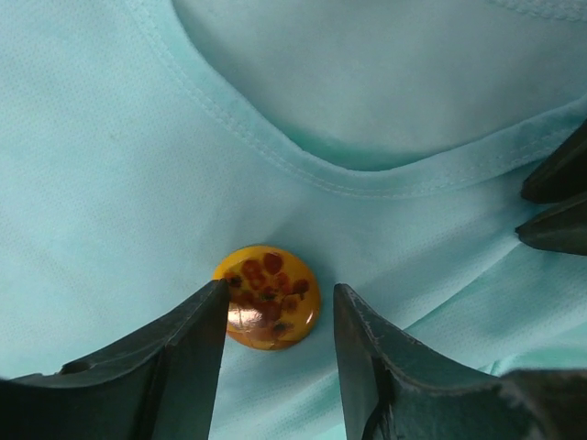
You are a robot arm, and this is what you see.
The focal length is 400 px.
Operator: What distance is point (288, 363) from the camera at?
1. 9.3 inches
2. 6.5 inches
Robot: 2
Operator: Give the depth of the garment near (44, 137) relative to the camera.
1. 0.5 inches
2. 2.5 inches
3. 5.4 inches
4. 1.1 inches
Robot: 3
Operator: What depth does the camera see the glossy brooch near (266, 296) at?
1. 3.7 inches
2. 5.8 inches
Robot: 2
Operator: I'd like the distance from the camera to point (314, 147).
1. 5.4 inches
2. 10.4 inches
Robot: 1
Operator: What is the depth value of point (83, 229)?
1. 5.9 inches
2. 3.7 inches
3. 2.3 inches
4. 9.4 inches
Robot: 1
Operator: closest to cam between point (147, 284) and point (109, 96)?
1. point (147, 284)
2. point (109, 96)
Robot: 2
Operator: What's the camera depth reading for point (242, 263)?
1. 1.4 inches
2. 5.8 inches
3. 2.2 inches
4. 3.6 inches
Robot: 2
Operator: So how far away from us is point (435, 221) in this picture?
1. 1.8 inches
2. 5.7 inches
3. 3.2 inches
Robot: 2
